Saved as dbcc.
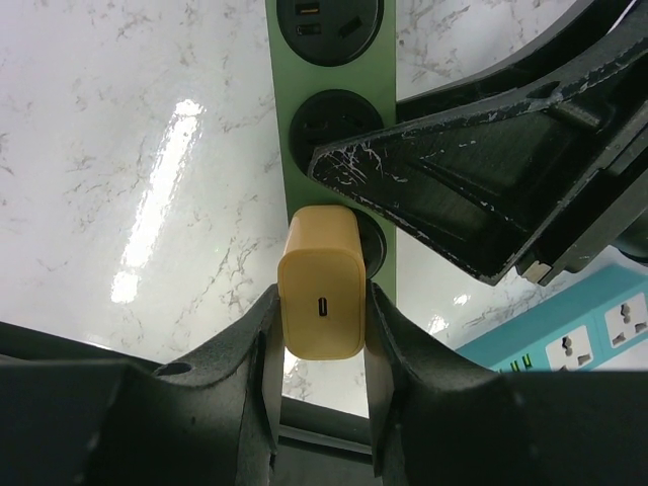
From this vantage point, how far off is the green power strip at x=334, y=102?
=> I'd say 5.7 in.
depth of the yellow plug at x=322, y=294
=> Roughly 5.0 in from the viewpoint.
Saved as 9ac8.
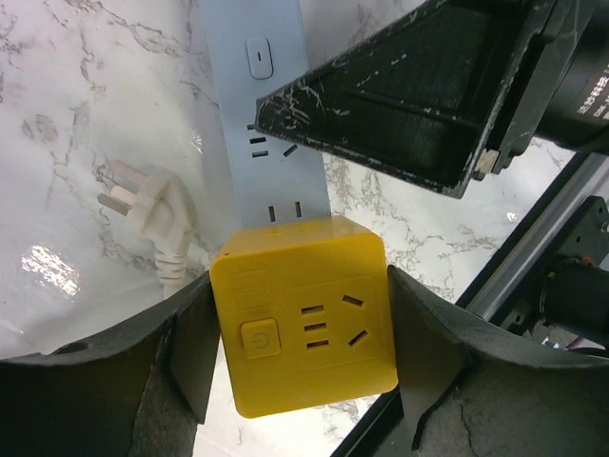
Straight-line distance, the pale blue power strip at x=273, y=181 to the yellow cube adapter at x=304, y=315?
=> Approximately 2.9 in.
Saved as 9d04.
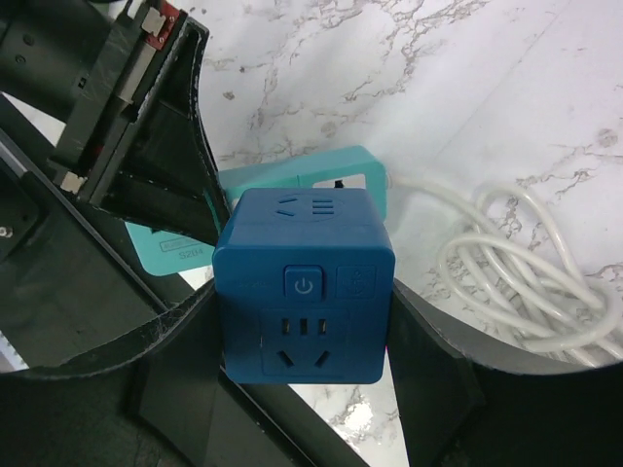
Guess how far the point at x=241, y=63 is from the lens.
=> The depth is 12.7 in.
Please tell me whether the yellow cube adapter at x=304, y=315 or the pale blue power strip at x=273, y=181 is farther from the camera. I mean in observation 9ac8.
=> My answer is the pale blue power strip.
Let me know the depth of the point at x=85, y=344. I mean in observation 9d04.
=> Depth: 12.5 in.
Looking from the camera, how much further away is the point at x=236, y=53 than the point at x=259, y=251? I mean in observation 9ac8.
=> Roughly 1.8 in.
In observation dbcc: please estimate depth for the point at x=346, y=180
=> The depth is 5.9 in.
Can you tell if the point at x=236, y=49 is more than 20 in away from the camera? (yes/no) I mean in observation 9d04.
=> No.
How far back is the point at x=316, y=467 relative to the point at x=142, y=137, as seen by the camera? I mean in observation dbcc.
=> Around 3.0 in, I think.
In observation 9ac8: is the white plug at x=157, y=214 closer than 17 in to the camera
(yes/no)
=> Yes.
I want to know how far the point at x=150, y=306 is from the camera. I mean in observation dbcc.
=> Around 9.4 in.
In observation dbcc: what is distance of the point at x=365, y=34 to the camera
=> 5.3 in from the camera.
